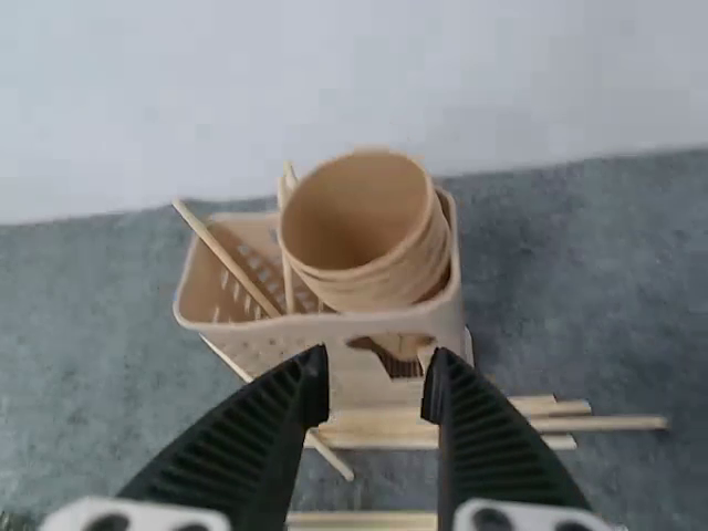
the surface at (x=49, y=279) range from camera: 21.8 in
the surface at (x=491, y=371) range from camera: 14.1 in
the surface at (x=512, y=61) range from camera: 15.3 in
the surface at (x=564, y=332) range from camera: 14.0 in
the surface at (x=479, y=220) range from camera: 16.8 in
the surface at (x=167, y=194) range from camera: 22.0 in
